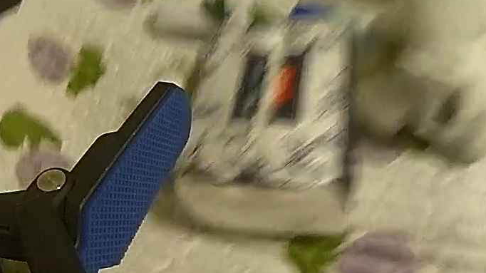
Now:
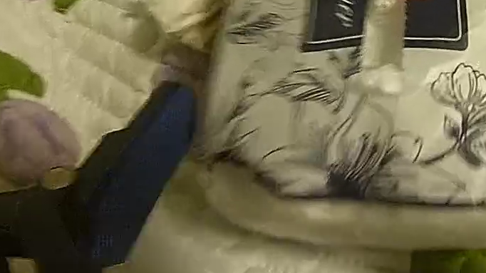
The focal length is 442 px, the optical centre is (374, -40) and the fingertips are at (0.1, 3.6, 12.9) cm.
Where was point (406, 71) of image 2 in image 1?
[273, 131]
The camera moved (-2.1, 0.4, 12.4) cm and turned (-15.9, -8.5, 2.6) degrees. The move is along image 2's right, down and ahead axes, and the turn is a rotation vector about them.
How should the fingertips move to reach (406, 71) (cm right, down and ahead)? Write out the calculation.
Match in image 1: (273, 131)
Lens distortion: too large to triangulate
Depth ≈ 8.3 cm
Right of the camera = (x - centre x) * depth / focal length = (406 - 374) * 8.3 / 442 = 0.6 cm
Down from the camera = (y - centre y) * depth / focal length = (71 - (-40)) * 8.3 / 442 = 2.1 cm
From the fingertips = (right, down, depth) - fingertips = (0.6, 2.1, 8.3) - (0.1, 3.6, 12.9) = (0.5, -1.5, -4.6) cm
Between the fingers? no
